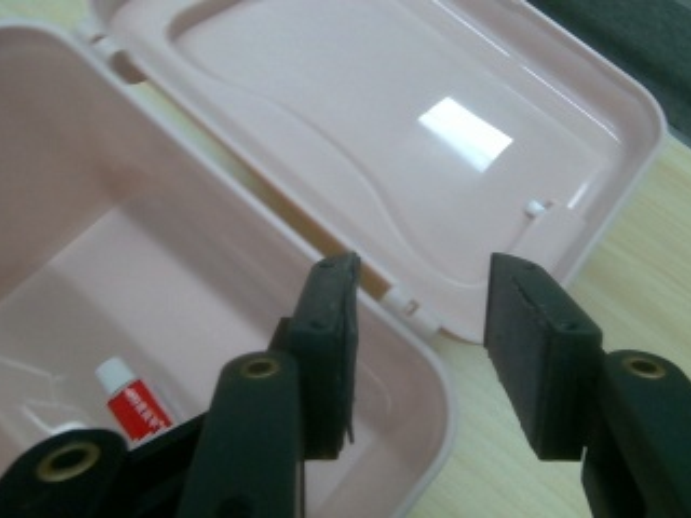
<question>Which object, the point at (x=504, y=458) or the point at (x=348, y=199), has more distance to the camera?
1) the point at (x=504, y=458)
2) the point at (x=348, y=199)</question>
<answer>1)</answer>
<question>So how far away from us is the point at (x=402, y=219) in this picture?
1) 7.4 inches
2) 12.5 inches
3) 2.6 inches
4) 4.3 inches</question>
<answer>1)</answer>
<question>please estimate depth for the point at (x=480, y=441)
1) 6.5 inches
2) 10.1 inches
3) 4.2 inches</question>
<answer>2)</answer>
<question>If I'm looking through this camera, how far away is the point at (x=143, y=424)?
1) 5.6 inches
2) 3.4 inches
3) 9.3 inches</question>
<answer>3)</answer>
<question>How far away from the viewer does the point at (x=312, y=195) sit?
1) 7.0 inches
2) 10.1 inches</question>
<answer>1)</answer>
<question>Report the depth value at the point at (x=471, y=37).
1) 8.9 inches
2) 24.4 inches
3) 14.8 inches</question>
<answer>1)</answer>
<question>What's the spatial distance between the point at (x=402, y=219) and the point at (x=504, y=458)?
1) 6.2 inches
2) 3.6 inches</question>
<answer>1)</answer>
